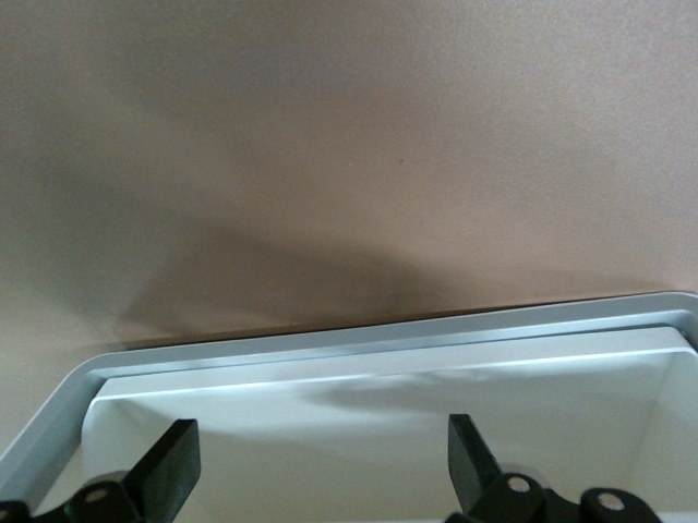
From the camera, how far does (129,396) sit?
0.193m

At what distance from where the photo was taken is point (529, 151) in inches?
5.43

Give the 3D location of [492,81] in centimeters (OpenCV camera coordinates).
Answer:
(4.2, -5.6, 12.6)

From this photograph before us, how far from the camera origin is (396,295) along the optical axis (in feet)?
0.588

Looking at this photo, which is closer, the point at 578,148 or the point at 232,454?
the point at 578,148

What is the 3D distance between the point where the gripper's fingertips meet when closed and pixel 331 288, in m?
0.055

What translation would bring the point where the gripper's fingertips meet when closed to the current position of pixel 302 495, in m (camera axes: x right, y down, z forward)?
(-0.017, 0.063, 0.065)

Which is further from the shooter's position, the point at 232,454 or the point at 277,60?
the point at 232,454

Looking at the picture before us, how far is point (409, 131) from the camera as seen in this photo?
13.7 cm

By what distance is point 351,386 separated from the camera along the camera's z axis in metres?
0.173

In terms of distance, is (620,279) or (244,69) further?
(620,279)

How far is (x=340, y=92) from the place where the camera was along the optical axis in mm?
132

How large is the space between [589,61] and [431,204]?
6.3 centimetres

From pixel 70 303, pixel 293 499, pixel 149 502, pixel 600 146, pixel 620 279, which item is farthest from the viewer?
pixel 293 499

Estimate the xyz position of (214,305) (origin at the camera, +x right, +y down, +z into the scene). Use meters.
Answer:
(-0.063, 0.018, 0.191)

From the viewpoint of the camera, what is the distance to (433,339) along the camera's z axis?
169 millimetres

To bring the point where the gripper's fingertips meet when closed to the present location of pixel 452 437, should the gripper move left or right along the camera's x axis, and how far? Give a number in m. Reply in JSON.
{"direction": "right", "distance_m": 0.044}

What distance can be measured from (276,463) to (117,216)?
0.139 m

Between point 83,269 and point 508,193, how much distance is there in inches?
7.05

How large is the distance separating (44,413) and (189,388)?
0.066 m

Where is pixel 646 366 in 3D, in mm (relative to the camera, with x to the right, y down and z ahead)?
(108, 37, 153)

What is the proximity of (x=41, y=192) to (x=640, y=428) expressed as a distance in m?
0.258

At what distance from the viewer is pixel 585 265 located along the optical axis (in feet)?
0.532

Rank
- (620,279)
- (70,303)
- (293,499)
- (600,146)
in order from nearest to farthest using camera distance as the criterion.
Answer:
(600,146) < (620,279) < (70,303) < (293,499)

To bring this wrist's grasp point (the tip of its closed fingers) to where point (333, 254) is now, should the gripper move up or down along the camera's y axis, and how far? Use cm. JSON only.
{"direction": "up", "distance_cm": 6.7}

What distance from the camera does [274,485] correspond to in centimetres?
22.5
